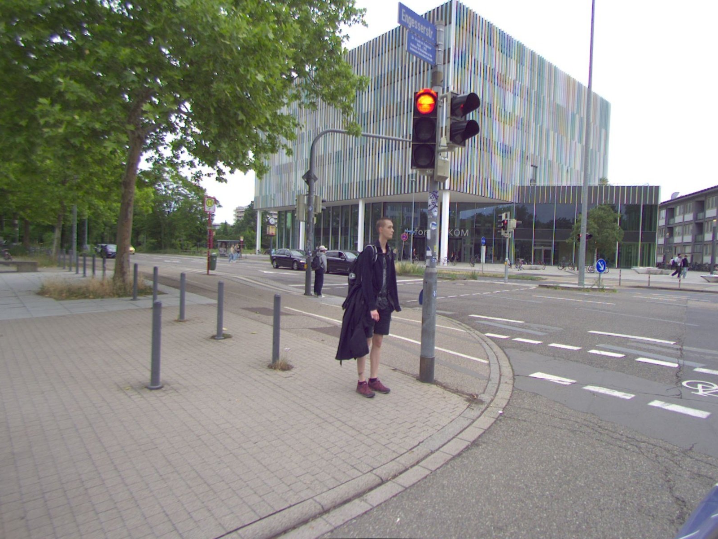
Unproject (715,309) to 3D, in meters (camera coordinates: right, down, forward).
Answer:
(10.10, 1.10, 12.32)

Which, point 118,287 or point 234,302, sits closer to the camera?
point 234,302

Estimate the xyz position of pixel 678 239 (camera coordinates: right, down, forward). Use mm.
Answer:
(52834, -4773, 72002)

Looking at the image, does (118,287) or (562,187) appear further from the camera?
(562,187)

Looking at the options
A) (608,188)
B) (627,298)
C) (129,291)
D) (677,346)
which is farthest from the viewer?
(608,188)

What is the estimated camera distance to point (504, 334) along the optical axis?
8470 millimetres

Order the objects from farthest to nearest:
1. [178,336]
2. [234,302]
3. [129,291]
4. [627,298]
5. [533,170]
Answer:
[533,170]
[627,298]
[129,291]
[234,302]
[178,336]

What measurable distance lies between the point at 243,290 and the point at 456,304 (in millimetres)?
6748

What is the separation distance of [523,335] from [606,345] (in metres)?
1.42

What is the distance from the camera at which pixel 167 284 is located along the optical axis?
13.8m

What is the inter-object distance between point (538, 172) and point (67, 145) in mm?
61976

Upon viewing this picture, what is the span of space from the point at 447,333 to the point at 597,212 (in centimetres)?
3451

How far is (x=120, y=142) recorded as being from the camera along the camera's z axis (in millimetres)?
7274

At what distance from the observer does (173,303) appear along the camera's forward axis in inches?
404

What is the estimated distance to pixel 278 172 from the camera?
75.1 meters

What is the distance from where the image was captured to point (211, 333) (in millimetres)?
7140

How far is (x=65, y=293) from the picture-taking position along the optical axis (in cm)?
1082

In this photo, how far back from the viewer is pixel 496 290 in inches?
708

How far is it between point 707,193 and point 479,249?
116ft

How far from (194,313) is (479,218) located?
177ft

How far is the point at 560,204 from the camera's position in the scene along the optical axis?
184ft

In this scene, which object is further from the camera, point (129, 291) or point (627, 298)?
point (627, 298)

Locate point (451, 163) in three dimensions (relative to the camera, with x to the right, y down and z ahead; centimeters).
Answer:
(104, -115, 498)
